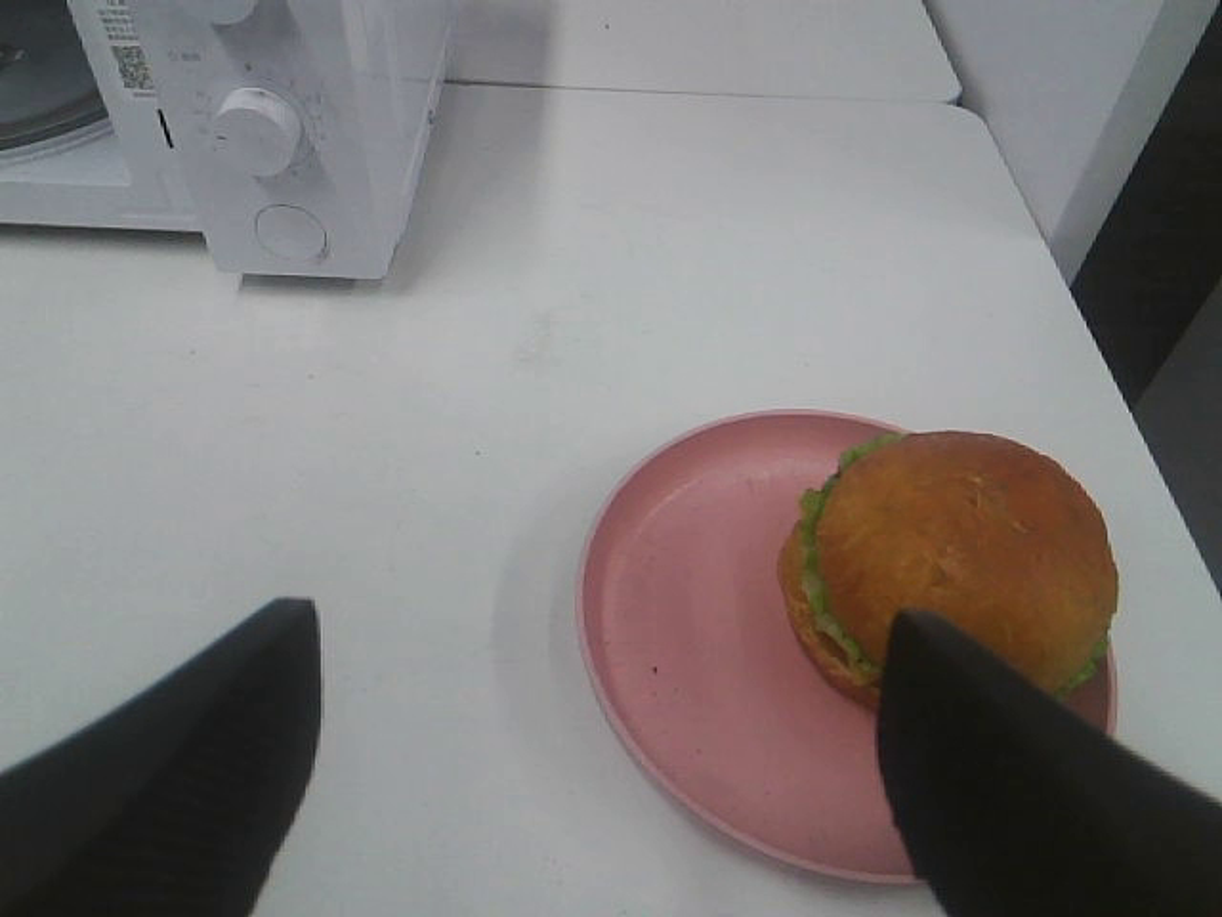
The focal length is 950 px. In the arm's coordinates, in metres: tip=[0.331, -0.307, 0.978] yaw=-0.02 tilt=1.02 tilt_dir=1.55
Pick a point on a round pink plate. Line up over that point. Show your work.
Round pink plate: pixel (707, 633)
Where the gripper would land: below the picture
Offset right in the picture ≈ 0.047 m
Offset up in the picture ≈ 0.120 m
Picture right, in the arm's axes = (cos(yaw), sin(yaw)) = (cos(-0.02), sin(-0.02)) = (1.000, -0.020)
Picture up, in the arm's axes = (-sin(yaw), cos(yaw)) = (0.020, 1.000)
Move = offset right × picture right + offset up × picture up = 0.047 × (1.000, -0.020) + 0.120 × (0.020, 1.000) = (0.049, 0.119) m
Goal = tip + move = (0.331, -0.307) + (0.049, 0.119) = (0.380, -0.188) m
Distance to move = √(0.049² + 0.119²) = 0.129 m
Lined up before moving (within 0.02 m)? 0.129 ≥ 0.02, so no
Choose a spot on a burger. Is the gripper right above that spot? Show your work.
Burger: pixel (955, 554)
Where the gripper would land: below the picture
Offset right in the picture ≈ 0.118 m
Offset up in the picture ≈ 0.107 m
Picture right, in the arm's axes = (cos(yaw), sin(yaw)) = (cos(-0.02), sin(-0.02)) = (1.000, -0.020)
Picture up, in the arm's axes = (-sin(yaw), cos(yaw)) = (0.020, 1.000)
Move = offset right × picture right + offset up × picture up = 0.118 × (1.000, -0.020) + 0.107 × (0.020, 1.000) = (0.120, 0.105) m
Goal = tip + move = (0.331, -0.307) + (0.120, 0.105) = (0.451, -0.202) m
Distance to move = √(0.120² + 0.105²) = 0.159 m
Lined up (within 0.02 m)? 0.159 ≥ 0.02, so no
